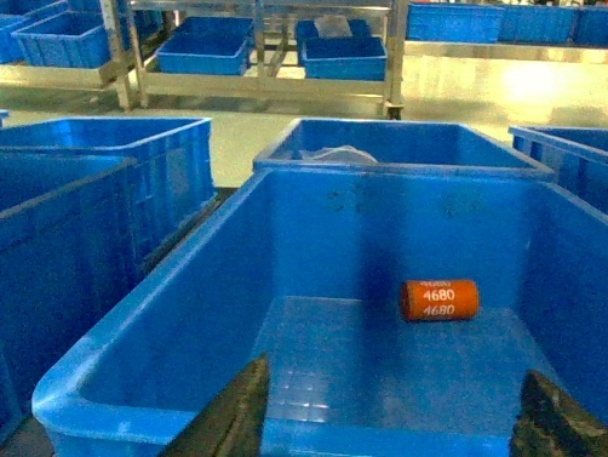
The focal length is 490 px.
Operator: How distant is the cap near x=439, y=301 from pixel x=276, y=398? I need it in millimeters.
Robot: Approximately 208 mm.
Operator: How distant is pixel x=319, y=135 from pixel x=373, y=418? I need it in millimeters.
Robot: Approximately 673 mm.
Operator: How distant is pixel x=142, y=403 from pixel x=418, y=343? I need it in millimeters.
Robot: Approximately 324 mm.
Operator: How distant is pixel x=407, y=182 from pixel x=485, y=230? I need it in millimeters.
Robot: Approximately 104 mm.
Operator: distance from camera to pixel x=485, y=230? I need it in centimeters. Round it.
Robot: Approximately 54 cm.
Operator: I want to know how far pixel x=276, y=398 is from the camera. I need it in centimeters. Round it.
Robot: Approximately 42 cm.
